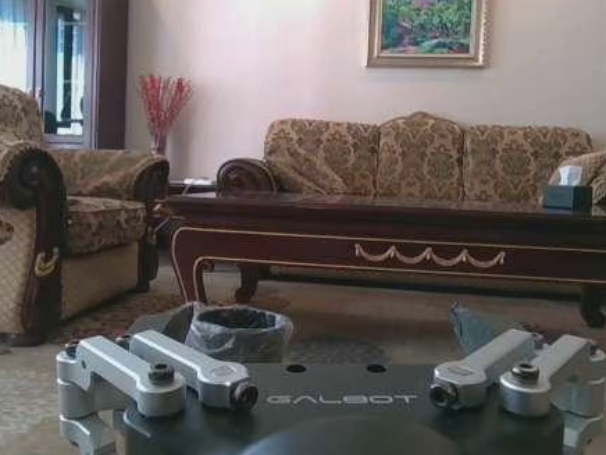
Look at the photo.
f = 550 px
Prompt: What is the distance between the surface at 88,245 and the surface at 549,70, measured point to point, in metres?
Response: About 3.084 metres apart.

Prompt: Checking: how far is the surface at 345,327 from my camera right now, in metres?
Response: That's 2.182 metres.

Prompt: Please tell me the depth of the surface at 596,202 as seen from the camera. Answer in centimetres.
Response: 271.7 centimetres or so.

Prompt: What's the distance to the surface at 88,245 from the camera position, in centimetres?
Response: 198.6 centimetres from the camera.

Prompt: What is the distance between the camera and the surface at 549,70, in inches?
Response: It's 139.6 inches away.

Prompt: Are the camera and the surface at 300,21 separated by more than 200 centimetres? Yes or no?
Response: Yes

